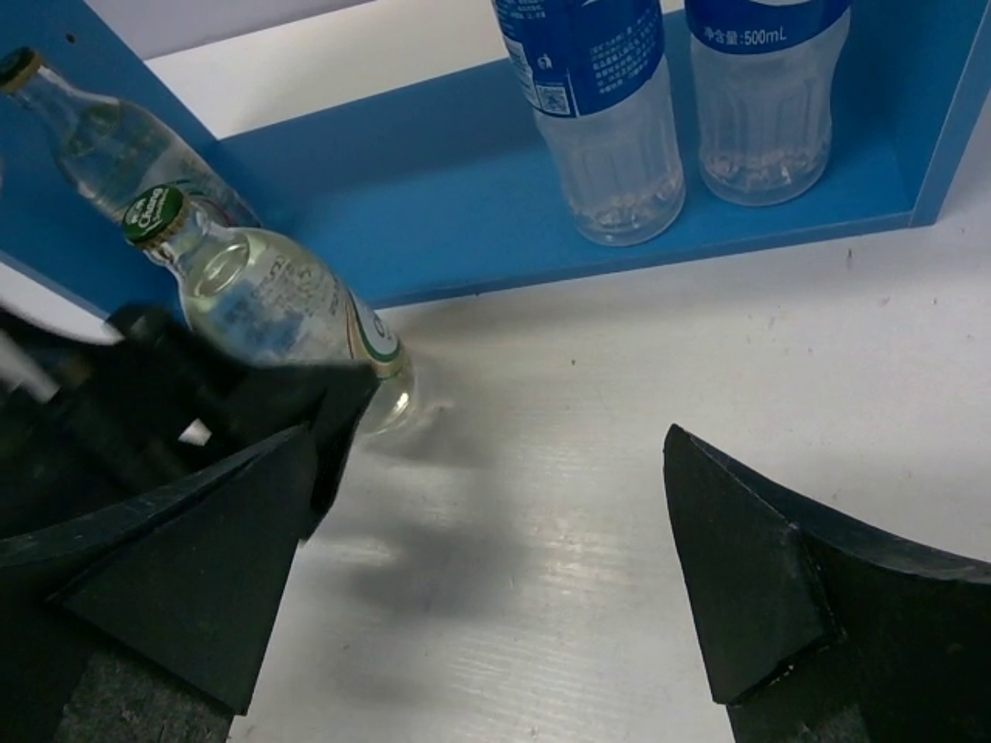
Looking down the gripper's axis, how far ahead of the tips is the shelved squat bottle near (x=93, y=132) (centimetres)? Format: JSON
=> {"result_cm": 23.2}
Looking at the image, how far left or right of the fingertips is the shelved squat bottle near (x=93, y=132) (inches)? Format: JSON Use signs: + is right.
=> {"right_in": -9.0}
